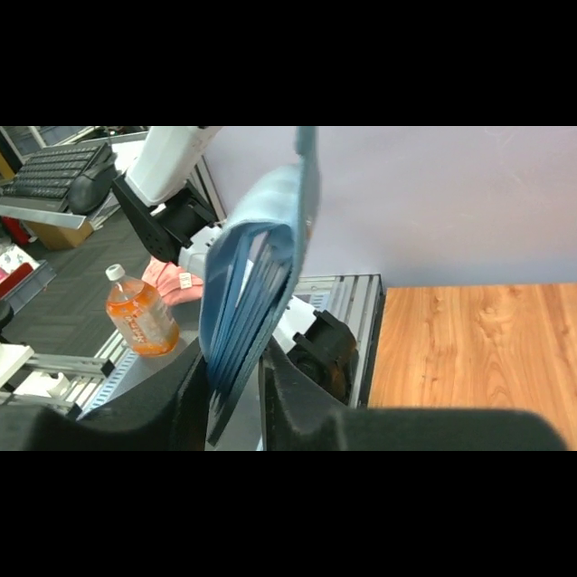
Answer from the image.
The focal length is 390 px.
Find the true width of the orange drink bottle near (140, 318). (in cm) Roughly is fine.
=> 10 centimeters
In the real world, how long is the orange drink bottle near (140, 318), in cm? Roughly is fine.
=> 20 centimeters
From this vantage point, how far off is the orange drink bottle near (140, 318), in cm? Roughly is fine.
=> 73 centimeters
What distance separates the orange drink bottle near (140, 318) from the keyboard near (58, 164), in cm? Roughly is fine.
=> 31 centimeters
